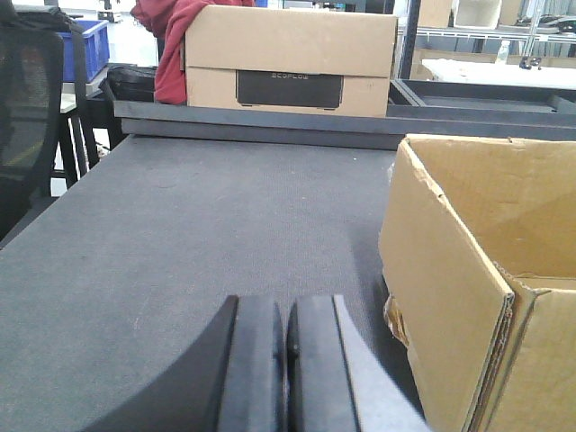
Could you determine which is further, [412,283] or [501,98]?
[501,98]

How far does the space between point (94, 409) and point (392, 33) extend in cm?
87.6

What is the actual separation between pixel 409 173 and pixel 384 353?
191mm

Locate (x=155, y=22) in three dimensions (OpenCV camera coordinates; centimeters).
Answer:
(-27.1, -39.0, 99.3)

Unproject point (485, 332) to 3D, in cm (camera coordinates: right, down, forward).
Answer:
(13.2, 8.5, 28.5)

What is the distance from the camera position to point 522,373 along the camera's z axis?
0.279 m

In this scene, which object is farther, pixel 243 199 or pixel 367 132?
pixel 367 132

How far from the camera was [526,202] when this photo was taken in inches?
21.92

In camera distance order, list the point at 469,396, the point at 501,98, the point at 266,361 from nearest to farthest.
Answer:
the point at 266,361
the point at 469,396
the point at 501,98

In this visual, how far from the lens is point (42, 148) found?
1148 millimetres

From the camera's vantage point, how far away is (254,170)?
0.896m

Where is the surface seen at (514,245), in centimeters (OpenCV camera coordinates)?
(31.2, 6.2, 59.0)

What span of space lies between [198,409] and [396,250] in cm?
46.6

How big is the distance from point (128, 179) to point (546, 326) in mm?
728

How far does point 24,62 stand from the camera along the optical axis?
3.517ft

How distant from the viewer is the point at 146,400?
68mm

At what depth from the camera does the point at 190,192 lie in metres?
0.795

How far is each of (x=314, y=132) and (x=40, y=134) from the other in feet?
2.276

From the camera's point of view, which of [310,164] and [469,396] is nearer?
[469,396]

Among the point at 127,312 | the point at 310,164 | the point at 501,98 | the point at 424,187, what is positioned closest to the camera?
the point at 424,187

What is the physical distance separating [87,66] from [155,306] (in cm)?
115.5

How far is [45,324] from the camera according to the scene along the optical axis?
1.599 feet

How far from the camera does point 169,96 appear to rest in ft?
3.254
